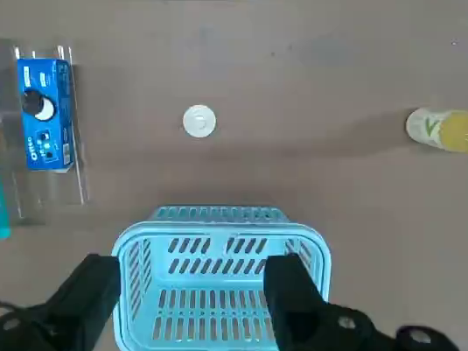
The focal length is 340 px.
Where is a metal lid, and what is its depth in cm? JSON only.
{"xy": [199, 122], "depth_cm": 61.8}
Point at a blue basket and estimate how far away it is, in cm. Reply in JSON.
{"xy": [222, 286], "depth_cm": 68.1}
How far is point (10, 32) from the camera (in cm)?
58.9
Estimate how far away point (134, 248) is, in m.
0.538
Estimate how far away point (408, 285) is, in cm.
70.4
